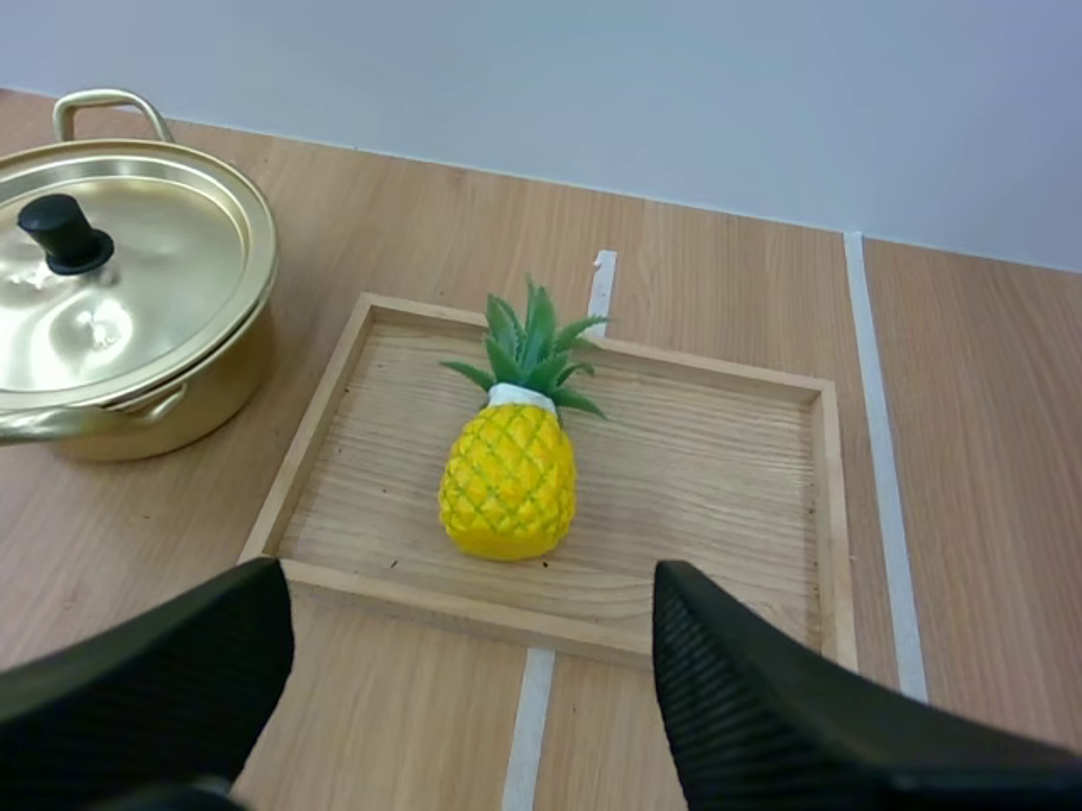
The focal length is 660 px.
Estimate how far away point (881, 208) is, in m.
0.43
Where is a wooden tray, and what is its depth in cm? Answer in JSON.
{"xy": [712, 468], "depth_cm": 33.1}
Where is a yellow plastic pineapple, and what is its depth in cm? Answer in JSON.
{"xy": [509, 477], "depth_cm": 25.6}
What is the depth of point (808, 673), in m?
0.07
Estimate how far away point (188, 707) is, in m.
0.09
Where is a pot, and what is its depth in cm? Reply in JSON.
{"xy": [141, 252], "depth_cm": 29.5}
